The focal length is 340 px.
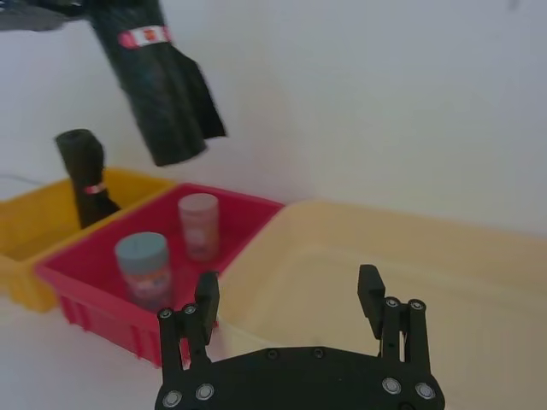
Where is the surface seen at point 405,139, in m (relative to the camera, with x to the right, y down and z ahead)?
(0.151, -0.076, 0.388)

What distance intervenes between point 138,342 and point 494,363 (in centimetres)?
33.2

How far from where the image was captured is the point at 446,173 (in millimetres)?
386

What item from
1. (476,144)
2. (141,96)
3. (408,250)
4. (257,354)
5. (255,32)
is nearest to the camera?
(257,354)

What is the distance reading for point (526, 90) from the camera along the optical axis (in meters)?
0.32

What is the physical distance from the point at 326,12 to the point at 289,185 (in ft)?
0.72

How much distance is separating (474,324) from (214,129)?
0.33m

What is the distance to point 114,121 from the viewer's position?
1.793 feet

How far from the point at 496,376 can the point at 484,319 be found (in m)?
0.07

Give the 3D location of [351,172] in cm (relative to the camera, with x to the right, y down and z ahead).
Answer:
(9.9, -4.2, 43.3)

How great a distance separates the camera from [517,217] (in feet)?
1.23

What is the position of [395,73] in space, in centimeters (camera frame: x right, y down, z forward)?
(13.0, -14.2, 36.0)

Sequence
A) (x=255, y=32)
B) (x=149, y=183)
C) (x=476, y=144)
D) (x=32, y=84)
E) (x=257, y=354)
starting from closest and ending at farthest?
(x=257, y=354)
(x=476, y=144)
(x=255, y=32)
(x=149, y=183)
(x=32, y=84)

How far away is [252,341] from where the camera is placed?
9.71 inches

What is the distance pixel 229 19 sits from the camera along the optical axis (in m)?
0.41

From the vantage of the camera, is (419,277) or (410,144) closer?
(410,144)

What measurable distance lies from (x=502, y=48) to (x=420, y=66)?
0.236 ft

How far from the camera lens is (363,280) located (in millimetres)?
166

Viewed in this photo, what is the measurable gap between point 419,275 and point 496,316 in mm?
92

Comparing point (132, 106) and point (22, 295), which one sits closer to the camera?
point (132, 106)

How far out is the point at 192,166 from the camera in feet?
1.73

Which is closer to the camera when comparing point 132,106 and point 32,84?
point 132,106

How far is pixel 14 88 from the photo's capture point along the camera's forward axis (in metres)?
0.60
